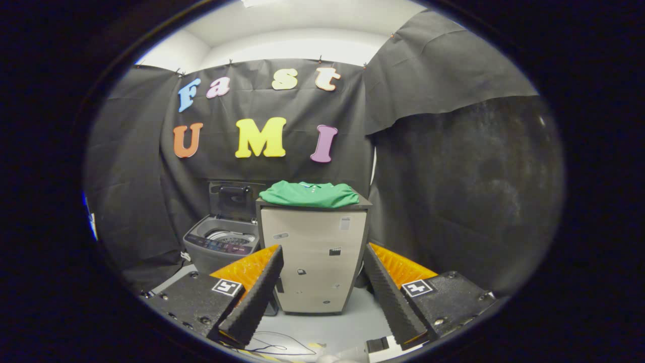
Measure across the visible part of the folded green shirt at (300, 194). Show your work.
Actual span ≈ 34.4 cm
Edge pixels: (260, 192), (358, 197)
Span in the image = √((358 − 260)² + (197 − 192)²) = 98 px
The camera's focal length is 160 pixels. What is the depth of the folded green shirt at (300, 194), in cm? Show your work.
Distance from the camera = focal length × actual span / span in the image = 160 × 34.4 / 98 = 56.2 cm
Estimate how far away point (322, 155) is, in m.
1.11
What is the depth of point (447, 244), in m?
0.48
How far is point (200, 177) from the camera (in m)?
0.96
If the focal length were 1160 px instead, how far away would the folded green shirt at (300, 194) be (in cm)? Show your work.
Distance from the camera = focal length × actual span / span in the image = 1160 × 34.4 / 98 = 407.2 cm
